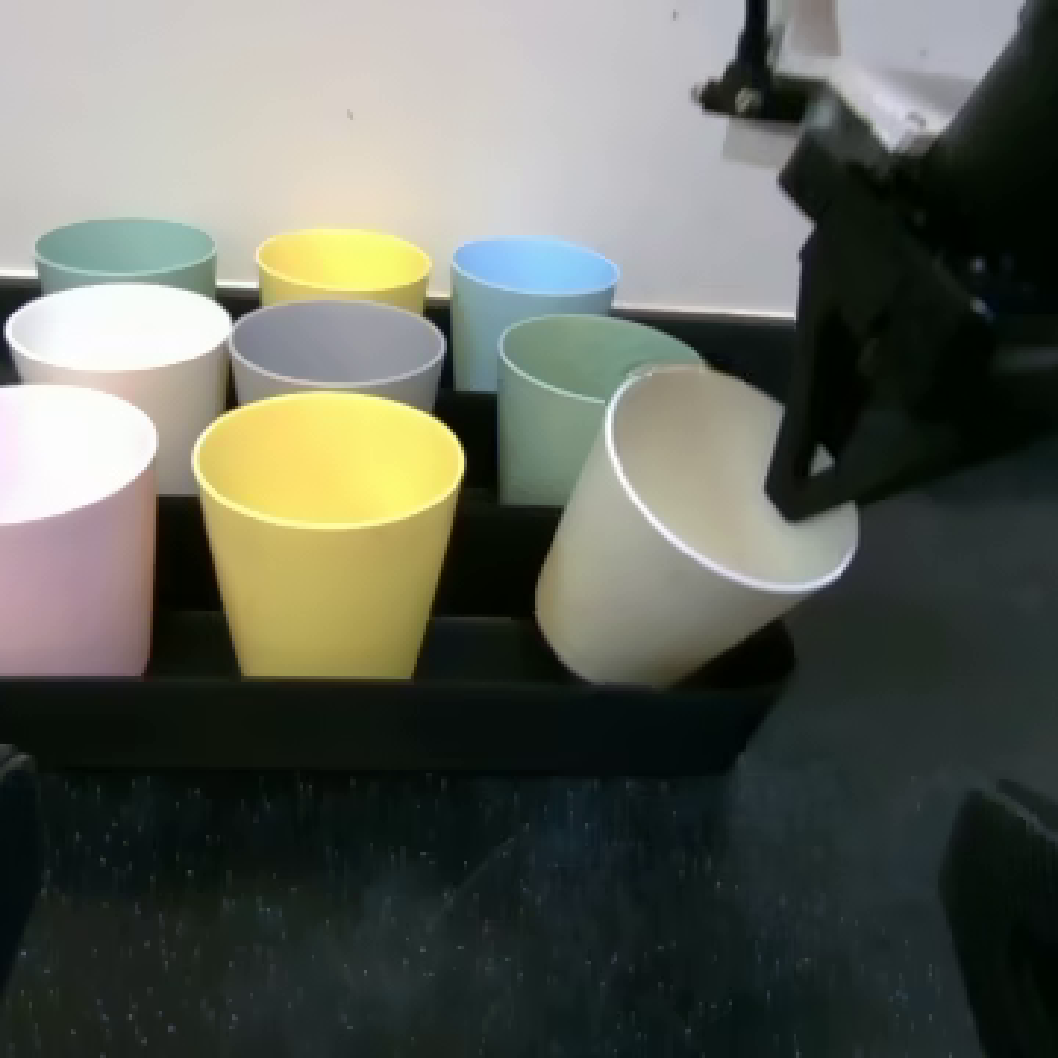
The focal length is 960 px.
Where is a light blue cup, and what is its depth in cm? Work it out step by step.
Position in the image: (512, 295)
Opposite edges: (451, 314), (606, 314)
Apparent size = 606 − 451 = 155 px
Real size ≈ 6.6 cm
Distance from the camera = focal length × real size ÷ apparent size = 960 × 6.6 ÷ 155 = 40.9 cm
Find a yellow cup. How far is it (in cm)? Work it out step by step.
Position in the image: (330, 468)
Opposite edges: (323, 673), (330, 391)
Apparent size = √((330 − 323)² + (673 − 391)²) = 282 px
Real size ≈ 8.4 cm
Distance from the camera = focal length × real size ÷ apparent size = 960 × 8.4 ÷ 282 = 28.6 cm
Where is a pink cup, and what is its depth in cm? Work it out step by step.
Position in the image: (4, 480)
Opposite edges: (5, 386), (5, 674)
Apparent size = 674 − 386 = 288 px
Real size ≈ 8.6 cm
Distance from the camera = focal length × real size ÷ apparent size = 960 × 8.6 ÷ 288 = 28.7 cm
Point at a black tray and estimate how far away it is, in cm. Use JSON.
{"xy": [495, 709], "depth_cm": 26.9}
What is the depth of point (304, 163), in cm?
44.1
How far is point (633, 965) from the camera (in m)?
0.238
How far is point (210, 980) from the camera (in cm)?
22.7
